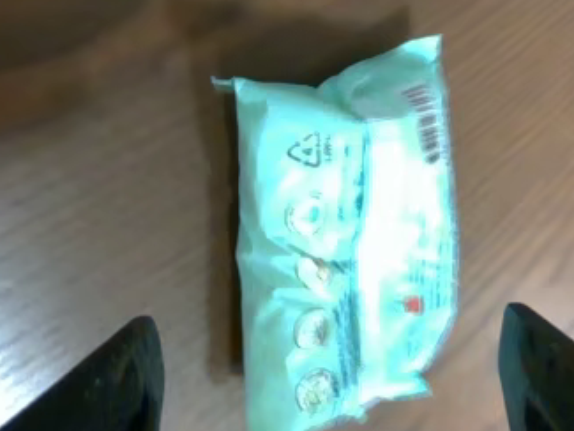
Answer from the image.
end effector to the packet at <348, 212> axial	6.3 centimetres
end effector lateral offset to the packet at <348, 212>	right: 0.8 centimetres
